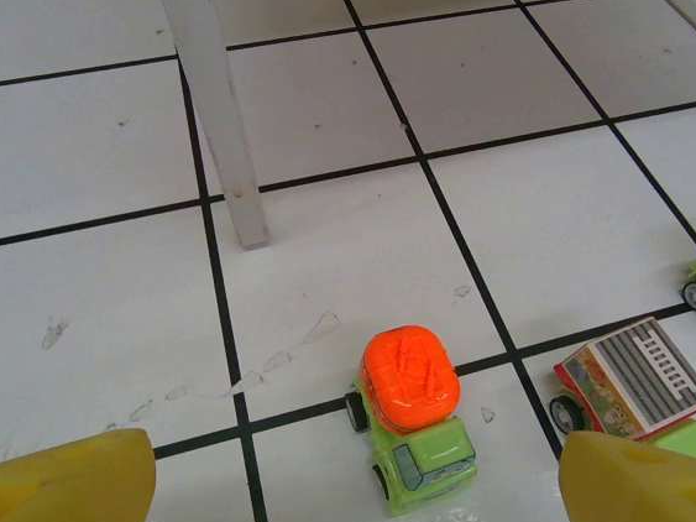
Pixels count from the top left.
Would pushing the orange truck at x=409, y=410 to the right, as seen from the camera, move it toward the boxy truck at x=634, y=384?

Yes.

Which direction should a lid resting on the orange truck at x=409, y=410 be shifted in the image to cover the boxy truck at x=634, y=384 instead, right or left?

Right.

